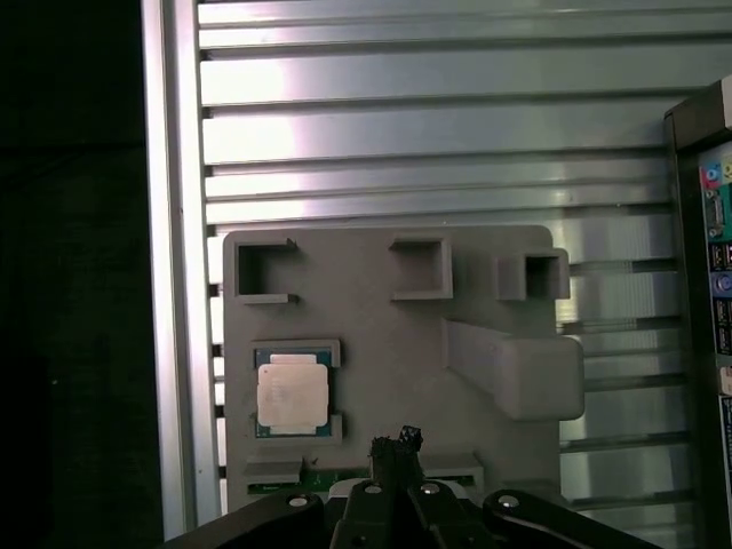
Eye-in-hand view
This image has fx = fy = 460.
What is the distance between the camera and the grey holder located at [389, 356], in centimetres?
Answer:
Roughly 29.6 cm.
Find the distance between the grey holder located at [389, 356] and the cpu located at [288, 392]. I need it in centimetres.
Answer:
The distance is about 6.8 cm.
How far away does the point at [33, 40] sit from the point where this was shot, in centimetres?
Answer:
I'd estimate 112.7 cm.
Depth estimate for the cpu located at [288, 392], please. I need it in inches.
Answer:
I'd say 10.9 in.
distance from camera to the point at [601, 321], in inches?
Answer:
Roughly 12.2 in from the viewpoint.
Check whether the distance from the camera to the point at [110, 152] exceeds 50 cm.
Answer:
Yes.
